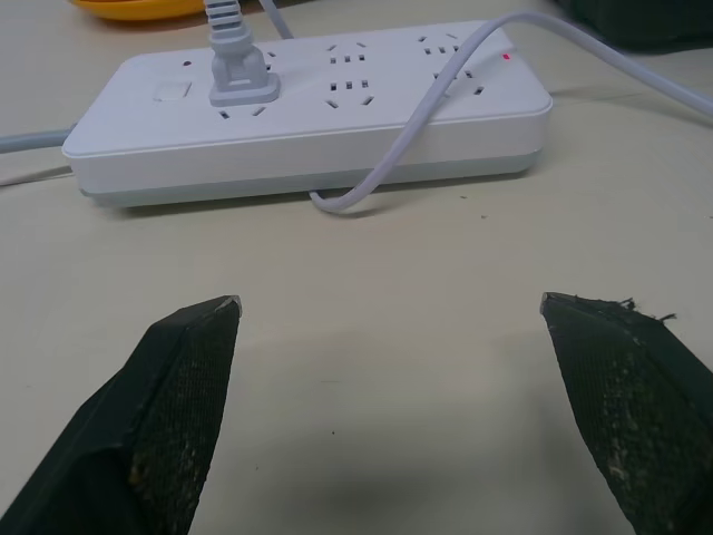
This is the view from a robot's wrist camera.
> camera to the spot at (382, 175) distance pls
In cm, please.
16.6 cm
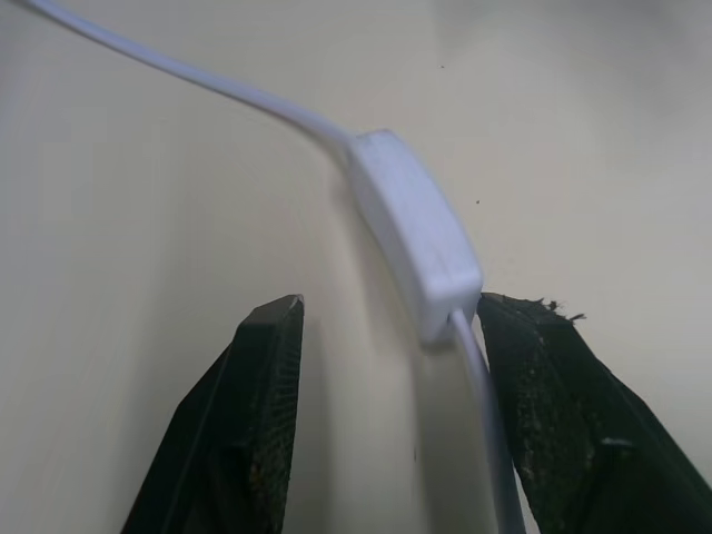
> camera to the spot at (382, 327) distance pls
In cm, please.
11.9 cm
